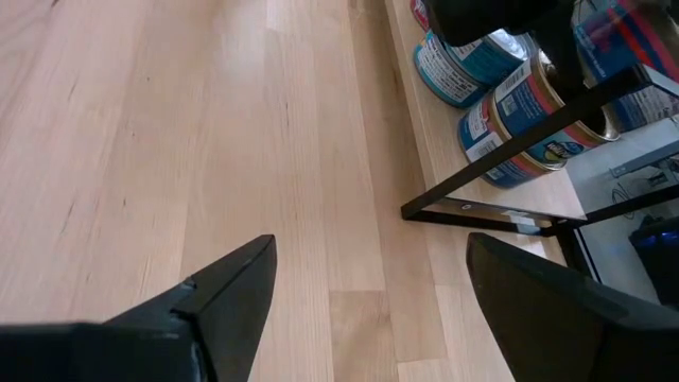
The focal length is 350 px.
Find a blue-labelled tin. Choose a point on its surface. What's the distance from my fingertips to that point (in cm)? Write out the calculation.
Where the fingertips would meet: at (372, 249), depth: about 10.9 cm
Blue-labelled tin: at (456, 88), depth: about 29.6 cm
Ahead = object depth - fingertip depth = 29.6 - 10.9 = 18.7 cm
Right of the fingertips: about 9.0 cm
Down from the fingertips: about -10.6 cm
Distance = sqrt(ahead^2 + right^2 + down^2) = sqrt(18.7^2 + 9.0^2 + (-10.6)^2) = 23.3 cm
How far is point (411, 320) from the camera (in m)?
0.250
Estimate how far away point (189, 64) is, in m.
0.261
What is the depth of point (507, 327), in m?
0.086
